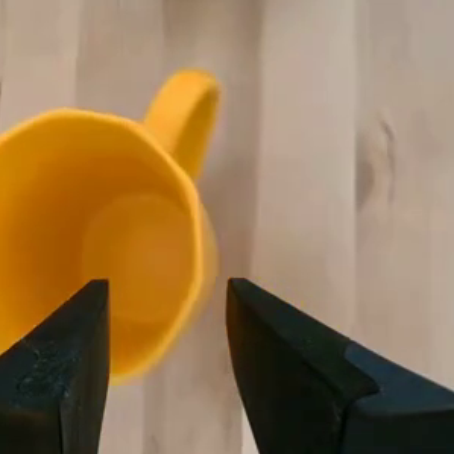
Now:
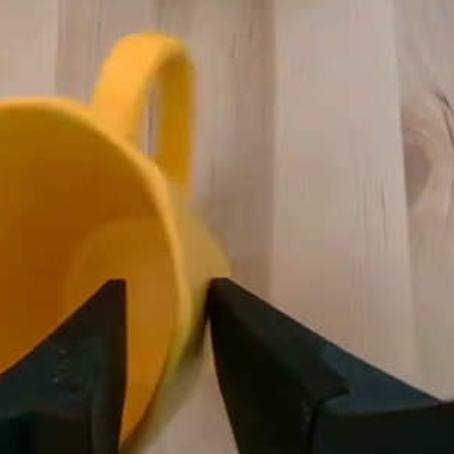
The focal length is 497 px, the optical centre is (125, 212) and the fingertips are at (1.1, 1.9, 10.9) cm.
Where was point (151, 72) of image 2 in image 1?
[193, 104]
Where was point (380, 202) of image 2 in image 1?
[337, 205]
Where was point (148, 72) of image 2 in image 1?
[191, 104]
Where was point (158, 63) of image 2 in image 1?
[198, 98]
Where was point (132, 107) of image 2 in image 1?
[178, 128]
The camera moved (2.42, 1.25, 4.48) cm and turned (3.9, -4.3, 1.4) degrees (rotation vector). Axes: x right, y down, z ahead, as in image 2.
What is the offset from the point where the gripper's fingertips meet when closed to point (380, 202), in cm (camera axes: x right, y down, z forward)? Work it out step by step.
In image 1: (337, 205)
Lens distortion: small
Corrected for the turn = (337, 205) rotated by (-3.9, 4.3, -1.4) degrees = (383, 233)
Disparity in y = 233 - 202 = 31 px
Pixels from centre = 233 - 212 = 21 px
Depth = (focal length * move down - pixels from centre * move ahead) / disparity = (497 * 1.25 - 21 * 4.48) / 31 = (621.25 - 94.08) / 31 = 527.17 / 31 = 17.0 cm
Right of the camera = (x - centre x) * depth / focal length = (380 - 125) * 17.0 / 497 = 8.7 cm
Down from the camera = (y - centre y) * depth / focal length = (202 - 212) * 17.0 / 497 = -0.3 cm
From the fingertips = (right, down, depth) - fingertips = (8.7, -0.3, 17.0) - (1.1, 1.9, 10.9) = (7.6, -2.2, 6.1) cm
Between the fingers? no
